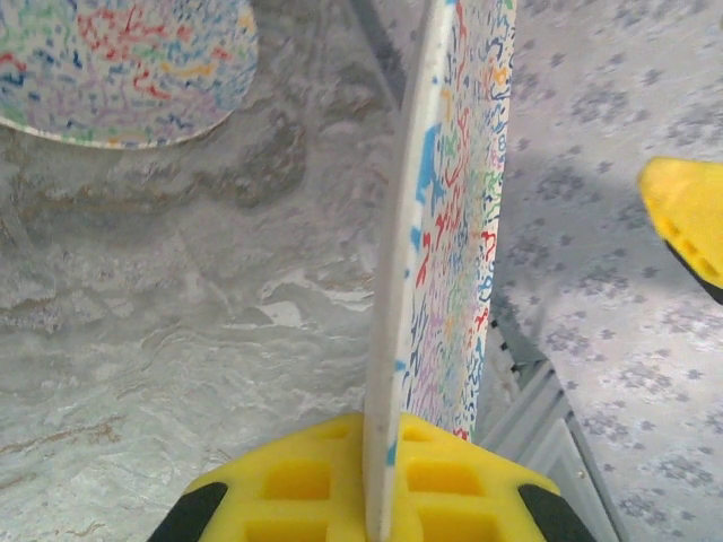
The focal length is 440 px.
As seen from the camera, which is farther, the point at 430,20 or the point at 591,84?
the point at 591,84

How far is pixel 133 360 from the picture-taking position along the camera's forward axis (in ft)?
0.860

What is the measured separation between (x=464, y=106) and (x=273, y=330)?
0.236 metres

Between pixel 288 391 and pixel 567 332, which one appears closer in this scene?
pixel 288 391

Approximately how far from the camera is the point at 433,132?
6.5 cm

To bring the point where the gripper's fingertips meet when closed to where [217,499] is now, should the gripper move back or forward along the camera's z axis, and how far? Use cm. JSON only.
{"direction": "back", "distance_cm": 3.4}

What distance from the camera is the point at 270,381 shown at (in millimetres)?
313

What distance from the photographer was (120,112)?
0.288m

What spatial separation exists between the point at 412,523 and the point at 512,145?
1.619ft

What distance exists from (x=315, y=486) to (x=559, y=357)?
1.759 feet

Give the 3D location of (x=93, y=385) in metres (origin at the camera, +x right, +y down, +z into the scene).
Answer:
(-0.154, 0.064, 0.246)

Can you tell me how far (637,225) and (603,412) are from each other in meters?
0.236

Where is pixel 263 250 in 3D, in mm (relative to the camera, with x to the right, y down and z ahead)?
(-78, -16, 337)

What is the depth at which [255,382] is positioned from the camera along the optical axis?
0.306 meters

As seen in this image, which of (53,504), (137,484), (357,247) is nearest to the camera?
(53,504)

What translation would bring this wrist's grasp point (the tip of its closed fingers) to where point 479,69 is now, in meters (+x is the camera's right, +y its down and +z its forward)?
(0.036, -0.103, 0.054)

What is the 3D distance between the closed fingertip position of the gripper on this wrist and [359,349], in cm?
27.8

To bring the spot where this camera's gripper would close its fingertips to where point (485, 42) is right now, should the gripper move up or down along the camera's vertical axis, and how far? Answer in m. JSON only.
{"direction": "up", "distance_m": 0.114}

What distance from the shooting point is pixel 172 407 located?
26.9 centimetres

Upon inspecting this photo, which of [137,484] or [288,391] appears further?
[288,391]

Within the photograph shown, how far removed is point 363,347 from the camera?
372mm

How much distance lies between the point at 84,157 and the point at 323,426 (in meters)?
0.273

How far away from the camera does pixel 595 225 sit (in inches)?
18.13

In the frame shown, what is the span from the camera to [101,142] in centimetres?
26.9

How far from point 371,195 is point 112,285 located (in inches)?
9.37

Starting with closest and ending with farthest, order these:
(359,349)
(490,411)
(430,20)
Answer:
(430,20)
(359,349)
(490,411)

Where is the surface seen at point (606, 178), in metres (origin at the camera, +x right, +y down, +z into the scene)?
(0.238, -0.093, 0.439)
